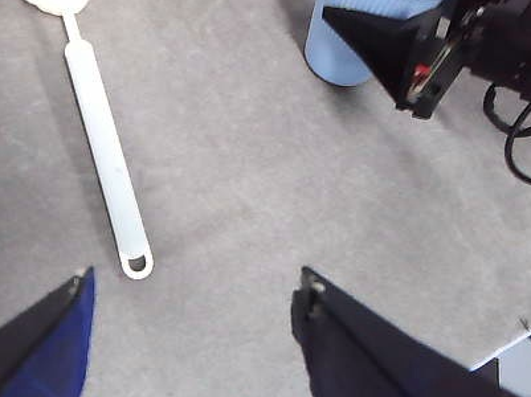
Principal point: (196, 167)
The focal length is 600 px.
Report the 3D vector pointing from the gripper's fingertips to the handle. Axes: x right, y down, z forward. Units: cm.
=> (-4.4, 0.3, 24.9)
